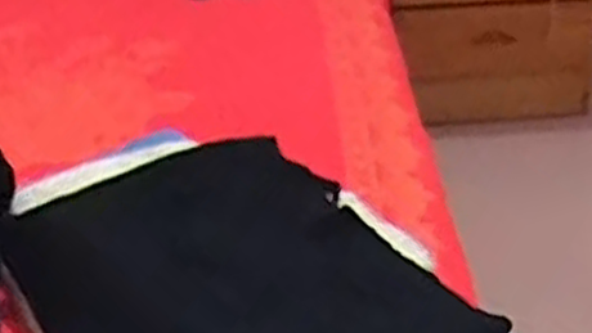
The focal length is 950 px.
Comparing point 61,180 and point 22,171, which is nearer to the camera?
point 61,180

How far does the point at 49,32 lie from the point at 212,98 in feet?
1.095

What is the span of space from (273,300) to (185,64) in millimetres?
576

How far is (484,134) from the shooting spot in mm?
1905

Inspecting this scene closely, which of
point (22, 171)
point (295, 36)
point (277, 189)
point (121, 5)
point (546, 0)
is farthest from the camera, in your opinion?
point (546, 0)

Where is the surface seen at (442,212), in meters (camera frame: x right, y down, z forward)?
(0.140, 0.045, 0.903)

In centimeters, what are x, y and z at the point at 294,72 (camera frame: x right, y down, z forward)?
(-0.1, -11.2, 114.6)

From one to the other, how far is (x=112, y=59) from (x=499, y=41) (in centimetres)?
79.8

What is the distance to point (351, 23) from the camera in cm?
125.8

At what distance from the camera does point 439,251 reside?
2.789ft

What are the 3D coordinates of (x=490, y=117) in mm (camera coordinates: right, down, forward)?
(390, -98, 1876)

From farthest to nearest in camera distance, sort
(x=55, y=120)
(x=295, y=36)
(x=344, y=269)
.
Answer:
(x=295, y=36), (x=55, y=120), (x=344, y=269)

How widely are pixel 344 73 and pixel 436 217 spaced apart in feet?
0.994

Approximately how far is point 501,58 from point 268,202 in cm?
110.0

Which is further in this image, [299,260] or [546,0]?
[546,0]

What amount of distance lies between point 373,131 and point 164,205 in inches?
13.15

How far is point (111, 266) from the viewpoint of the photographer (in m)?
0.741

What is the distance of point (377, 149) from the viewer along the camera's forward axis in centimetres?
99.9

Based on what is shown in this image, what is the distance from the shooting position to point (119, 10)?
1.373m

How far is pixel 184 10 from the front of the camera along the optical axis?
4.430ft

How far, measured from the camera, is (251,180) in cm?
80.2

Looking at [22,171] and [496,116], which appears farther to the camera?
[496,116]

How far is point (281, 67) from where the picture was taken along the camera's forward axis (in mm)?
1158
